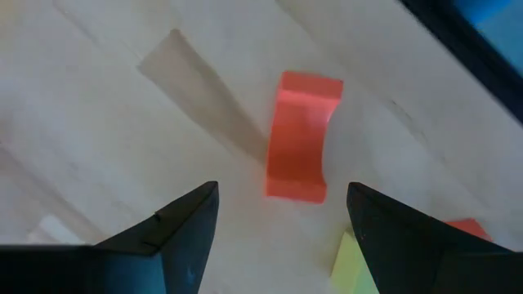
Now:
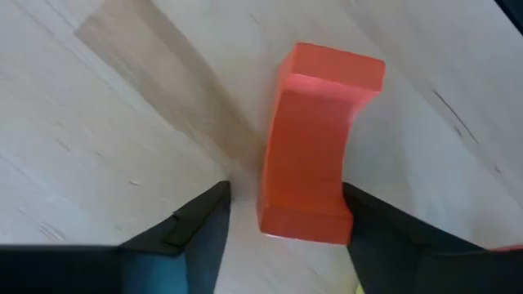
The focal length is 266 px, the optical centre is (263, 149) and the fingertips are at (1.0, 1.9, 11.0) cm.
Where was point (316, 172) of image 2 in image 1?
[303, 158]
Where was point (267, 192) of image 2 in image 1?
[268, 173]
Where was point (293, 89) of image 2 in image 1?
[286, 102]
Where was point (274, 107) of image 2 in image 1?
[274, 114]
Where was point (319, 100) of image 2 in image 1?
[301, 107]
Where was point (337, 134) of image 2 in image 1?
[317, 130]
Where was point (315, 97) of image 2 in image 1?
[300, 107]
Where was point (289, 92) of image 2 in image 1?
[283, 104]
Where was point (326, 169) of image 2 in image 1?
[310, 155]
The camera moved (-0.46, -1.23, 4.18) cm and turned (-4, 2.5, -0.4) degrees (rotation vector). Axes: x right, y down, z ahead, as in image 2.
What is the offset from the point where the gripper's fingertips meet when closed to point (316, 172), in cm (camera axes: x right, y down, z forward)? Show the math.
Match in image 1: (303, 158)
Lens distortion: small
Without the rotation = (303, 158) rotated by (4, -2.5, 0.4) degrees = (291, 140)
Disparity in y = 140 - 172 = -32 px
Pixels from centre = 140 - 149 = -9 px
Depth = (focal length × move down - pixels from centre × move ahead) / disparity = (266 × (-1.23) - (-9) × 4.18) / (-32) = (-327.18 - (-37.62)) / (-32) = -289.56 / (-32) = 9.0 cm
Right of the camera = (x - centre x) × depth / focal length = (316 - 263) × 9.0 / 266 = 1.8 cm
Down from the camera = (y - centre y) × depth / focal length = (172 - 149) × 9.0 / 266 = 0.8 cm
From the fingertips = (right, down, depth) - fingertips = (1.8, 0.8, 9.0) - (1.0, 1.9, 11.0) = (0.8, -1.1, -2.0) cm
If I closed now, would that point be between the fingertips? maybe
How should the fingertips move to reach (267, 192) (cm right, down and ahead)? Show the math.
Match in image 1: (268, 173)
Lens distortion: small
Without the rotation = (268, 173) rotated by (4, -2.5, 0.4) degrees = (256, 154)
Disparity in y = 154 - 192 = -38 px
Pixels from centre = 154 - 149 = 5 px
Depth = (focal length × move down - pixels from centre × move ahead) / disparity = (266 × (-1.23) - 5 × 4.18) / (-38) = (-327.18 - 20.9) / (-38) = -348.08 / (-38) = 9.2 cm
Right of the camera = (x - centre x) × depth / focal length = (267 - 263) × 9.2 / 266 = 0.1 cm
Down from the camera = (y - centre y) × depth / focal length = (192 - 149) × 9.2 / 266 = 1.5 cm
From the fingertips = (right, down, depth) - fingertips = (0.1, 1.5, 9.2) - (1.0, 1.9, 11.0) = (-0.9, -0.4, -1.8) cm
If I closed now, would that point be between the fingertips? maybe
